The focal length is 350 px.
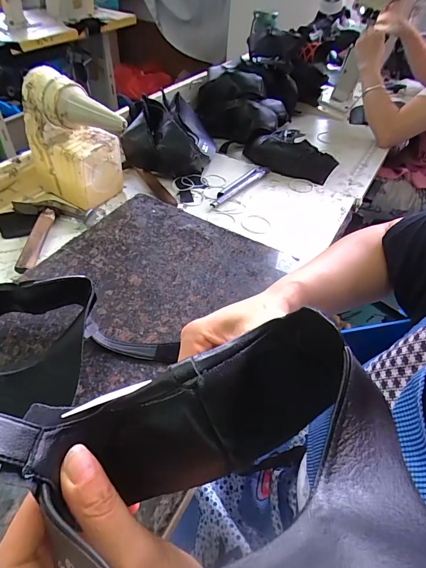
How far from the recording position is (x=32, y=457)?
5.89 inches

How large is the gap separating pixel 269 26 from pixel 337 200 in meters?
0.594

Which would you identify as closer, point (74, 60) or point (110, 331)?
point (110, 331)

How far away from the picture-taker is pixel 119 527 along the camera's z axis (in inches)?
6.17

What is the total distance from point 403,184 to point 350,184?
0.420 m

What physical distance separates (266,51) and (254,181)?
1.620 ft

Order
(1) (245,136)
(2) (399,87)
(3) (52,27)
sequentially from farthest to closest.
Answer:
(3) (52,27)
(2) (399,87)
(1) (245,136)

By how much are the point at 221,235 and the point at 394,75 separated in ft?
4.965

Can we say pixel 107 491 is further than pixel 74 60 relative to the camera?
No

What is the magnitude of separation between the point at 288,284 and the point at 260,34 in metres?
0.961

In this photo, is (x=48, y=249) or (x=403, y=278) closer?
(x=403, y=278)

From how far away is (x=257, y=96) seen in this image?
0.886 metres

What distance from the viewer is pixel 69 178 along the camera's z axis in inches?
24.08

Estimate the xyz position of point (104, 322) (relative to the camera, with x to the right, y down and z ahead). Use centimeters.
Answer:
(-14.3, 5.1, 45.3)

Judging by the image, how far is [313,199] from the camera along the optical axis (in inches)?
29.35

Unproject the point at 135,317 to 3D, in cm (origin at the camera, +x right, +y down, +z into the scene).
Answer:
(-10.3, 4.5, 46.1)

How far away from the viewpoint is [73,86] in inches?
21.39

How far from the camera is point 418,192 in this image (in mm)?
1118

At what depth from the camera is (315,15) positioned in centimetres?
164.5

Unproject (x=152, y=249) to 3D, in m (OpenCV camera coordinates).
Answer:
(-0.098, -0.056, 0.556)

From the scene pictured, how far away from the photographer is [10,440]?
0.146 metres

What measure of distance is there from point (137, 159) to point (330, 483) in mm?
688

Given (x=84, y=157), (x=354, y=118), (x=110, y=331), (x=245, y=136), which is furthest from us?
(x=354, y=118)
